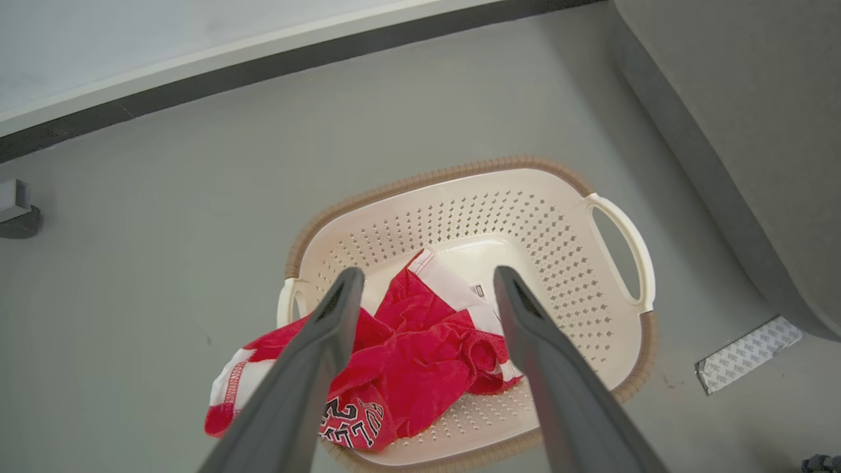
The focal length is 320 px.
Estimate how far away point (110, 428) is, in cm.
36.7
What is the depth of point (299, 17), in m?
0.445
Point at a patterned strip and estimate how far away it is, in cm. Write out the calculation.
Location: (749, 355)
Edges: (740, 338), (757, 367)
Size in pixels = √((757 − 740)² + (367 − 338)²) = 34 px
Physical size ≈ 4.4 cm
Distance from the camera = focal length × physical size ÷ size in pixels = 320 × 4.4 ÷ 34 = 41.4 cm
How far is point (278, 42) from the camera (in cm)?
45.8
